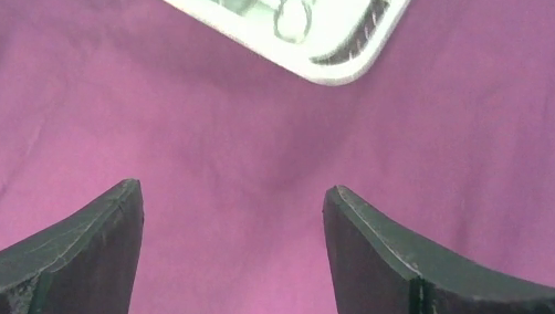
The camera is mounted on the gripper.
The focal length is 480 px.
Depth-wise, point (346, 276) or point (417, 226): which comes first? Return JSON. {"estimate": "point (346, 276)"}
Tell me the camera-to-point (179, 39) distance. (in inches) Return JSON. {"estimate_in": 12.7}
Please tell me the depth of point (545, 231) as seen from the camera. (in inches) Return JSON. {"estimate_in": 12.2}
